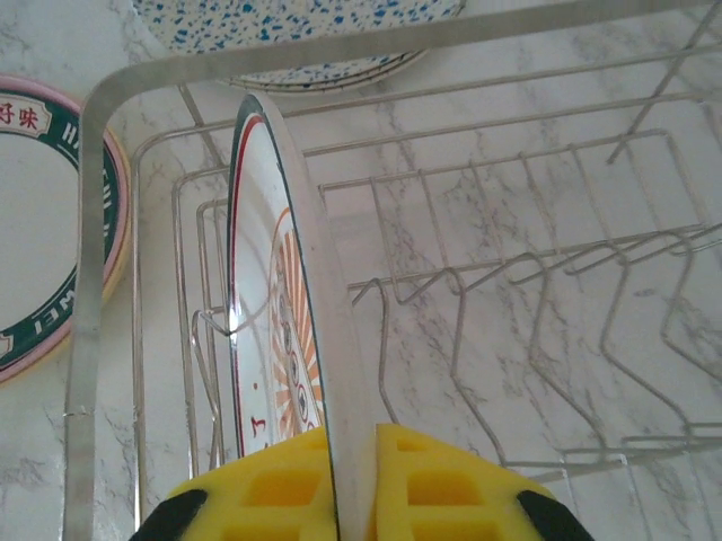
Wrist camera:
Can you see the round white orange-emblem plate? -> Yes.
Is pixel (x=49, y=286) nearer than 0.4m to the camera or not? -> Yes.
